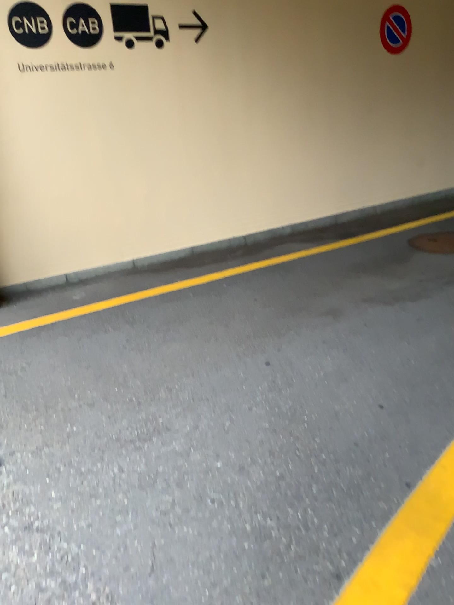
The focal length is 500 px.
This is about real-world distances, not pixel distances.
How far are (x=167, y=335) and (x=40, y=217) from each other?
71.8 inches

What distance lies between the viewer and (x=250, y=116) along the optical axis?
16.4 ft

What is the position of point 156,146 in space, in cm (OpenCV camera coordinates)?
(-64, -138, 462)

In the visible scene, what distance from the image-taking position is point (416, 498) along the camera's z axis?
1.73m

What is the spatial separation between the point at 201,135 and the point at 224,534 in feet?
12.9

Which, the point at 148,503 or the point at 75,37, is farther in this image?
the point at 75,37

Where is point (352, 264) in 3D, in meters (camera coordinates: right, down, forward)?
(1.12, -0.28, 4.43)

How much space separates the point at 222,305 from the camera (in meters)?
3.71

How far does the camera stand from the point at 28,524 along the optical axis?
1786 millimetres

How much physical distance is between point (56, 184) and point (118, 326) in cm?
156

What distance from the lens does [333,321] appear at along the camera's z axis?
10.7ft

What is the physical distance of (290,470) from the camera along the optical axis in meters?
1.94

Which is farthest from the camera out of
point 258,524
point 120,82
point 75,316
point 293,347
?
point 120,82

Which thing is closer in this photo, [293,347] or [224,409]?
[224,409]

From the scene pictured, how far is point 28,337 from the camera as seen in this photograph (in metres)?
3.36

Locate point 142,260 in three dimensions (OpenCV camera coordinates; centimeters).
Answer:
(-81, -35, 481)

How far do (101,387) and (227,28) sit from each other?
143 inches

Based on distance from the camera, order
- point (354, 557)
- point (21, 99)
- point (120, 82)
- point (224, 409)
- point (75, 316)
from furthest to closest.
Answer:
1. point (120, 82)
2. point (21, 99)
3. point (75, 316)
4. point (224, 409)
5. point (354, 557)

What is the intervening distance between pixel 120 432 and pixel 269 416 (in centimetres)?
68

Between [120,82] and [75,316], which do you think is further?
[120,82]

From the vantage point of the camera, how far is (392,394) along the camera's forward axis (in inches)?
93.5

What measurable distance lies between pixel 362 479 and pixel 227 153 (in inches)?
150

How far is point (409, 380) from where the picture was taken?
2482 millimetres
